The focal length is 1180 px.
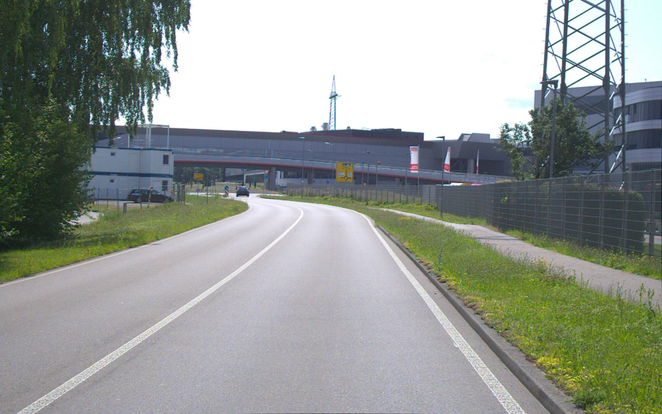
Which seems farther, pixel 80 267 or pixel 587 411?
pixel 80 267

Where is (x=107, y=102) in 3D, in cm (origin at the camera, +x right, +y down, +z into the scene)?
(-704, -317, 3754)

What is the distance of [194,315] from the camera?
14198mm

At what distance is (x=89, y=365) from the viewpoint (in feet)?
33.0

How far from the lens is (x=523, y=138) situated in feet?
158

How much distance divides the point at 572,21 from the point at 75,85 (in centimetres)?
3234

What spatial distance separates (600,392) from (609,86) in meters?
54.0

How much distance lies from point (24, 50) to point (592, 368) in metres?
23.4

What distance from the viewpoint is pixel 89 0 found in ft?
98.0

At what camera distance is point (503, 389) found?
9.06 m

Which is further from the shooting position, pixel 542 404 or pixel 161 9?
pixel 161 9

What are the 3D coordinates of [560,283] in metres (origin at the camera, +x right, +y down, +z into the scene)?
(3.35, 1.15, 17.08)

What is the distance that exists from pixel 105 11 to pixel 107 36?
1720 millimetres

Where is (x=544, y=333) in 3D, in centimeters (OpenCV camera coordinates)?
(199, 119, 1089)

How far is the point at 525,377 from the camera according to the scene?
961cm

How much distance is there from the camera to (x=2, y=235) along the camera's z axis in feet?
82.6

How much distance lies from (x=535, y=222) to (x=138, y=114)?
14336 mm

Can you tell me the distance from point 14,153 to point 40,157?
686 millimetres

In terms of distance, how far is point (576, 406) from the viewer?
25.4ft

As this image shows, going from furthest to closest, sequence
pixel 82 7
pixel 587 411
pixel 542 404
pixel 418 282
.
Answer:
pixel 82 7 > pixel 418 282 > pixel 542 404 > pixel 587 411

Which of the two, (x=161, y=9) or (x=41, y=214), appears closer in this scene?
(x=41, y=214)

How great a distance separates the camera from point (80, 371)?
9743mm

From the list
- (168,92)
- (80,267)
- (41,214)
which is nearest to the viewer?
(80,267)
